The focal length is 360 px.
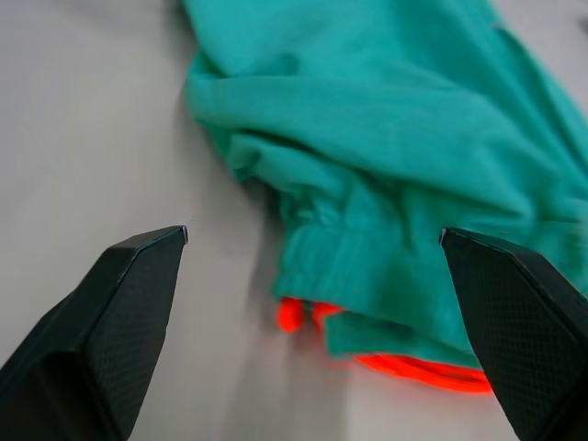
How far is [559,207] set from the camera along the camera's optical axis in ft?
0.460

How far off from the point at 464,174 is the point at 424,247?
0.098 feet

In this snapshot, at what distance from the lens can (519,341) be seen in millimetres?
68

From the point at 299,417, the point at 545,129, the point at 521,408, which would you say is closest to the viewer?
the point at 521,408

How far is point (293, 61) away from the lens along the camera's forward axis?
0.152m

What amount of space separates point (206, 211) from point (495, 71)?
169 mm

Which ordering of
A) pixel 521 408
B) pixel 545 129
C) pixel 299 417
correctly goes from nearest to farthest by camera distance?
pixel 521 408, pixel 299 417, pixel 545 129

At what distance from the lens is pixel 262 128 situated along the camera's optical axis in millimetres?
130

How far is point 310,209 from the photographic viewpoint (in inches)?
5.06

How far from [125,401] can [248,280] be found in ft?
0.258

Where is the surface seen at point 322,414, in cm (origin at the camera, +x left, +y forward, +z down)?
(-0.9, 12.2, 6.7)

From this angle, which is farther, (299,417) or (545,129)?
(545,129)

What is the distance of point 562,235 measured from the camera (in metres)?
0.136

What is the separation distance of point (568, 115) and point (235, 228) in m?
0.170

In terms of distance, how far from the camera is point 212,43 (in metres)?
0.159

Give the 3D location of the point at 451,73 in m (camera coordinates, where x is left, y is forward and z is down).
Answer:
(-0.087, 0.200, -0.080)

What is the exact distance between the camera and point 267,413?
0.390ft

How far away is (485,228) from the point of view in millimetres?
129

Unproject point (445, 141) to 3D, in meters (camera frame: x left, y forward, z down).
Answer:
(-0.054, 0.131, -0.027)

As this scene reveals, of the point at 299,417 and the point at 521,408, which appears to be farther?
the point at 299,417

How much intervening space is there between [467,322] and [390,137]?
0.068 metres
